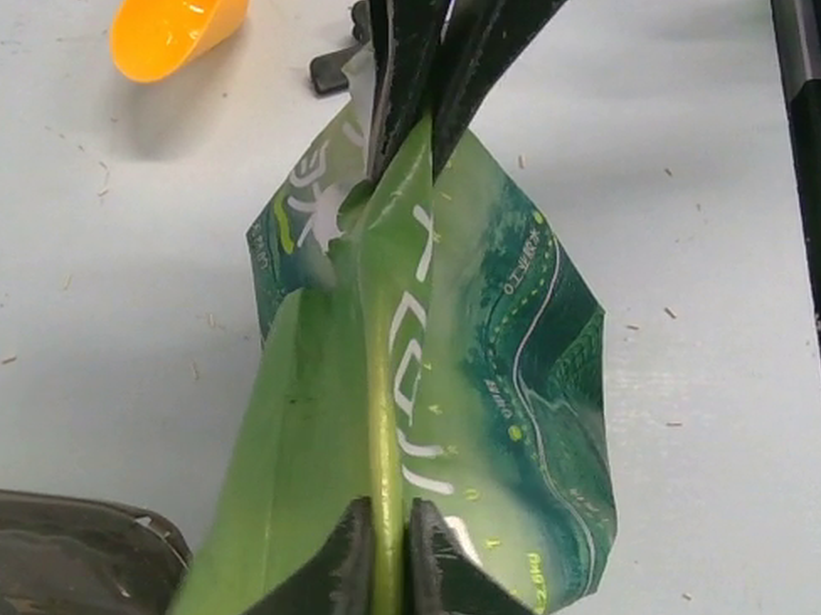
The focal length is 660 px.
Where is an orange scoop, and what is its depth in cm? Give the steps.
Position in the image: (157, 32)
Endpoints: (111, 40), (224, 40)
Size in pixels = 224 - 111 = 113 px
True size: about 6.1 cm
Depth = focal length * true size / size in pixels = 660 * 6.1 / 113 = 35.6 cm
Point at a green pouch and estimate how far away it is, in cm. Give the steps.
Position in the image: (460, 380)
Endpoints: (264, 340), (608, 551)
Size in pixels = sqrt((608 - 264)^2 + (551 - 340)^2) = 404 px
True size: about 12.9 cm
Depth = focal length * true size / size in pixels = 660 * 12.9 / 404 = 21.1 cm
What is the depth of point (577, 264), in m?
0.36
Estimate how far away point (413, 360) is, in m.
0.17
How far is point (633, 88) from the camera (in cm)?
38.6
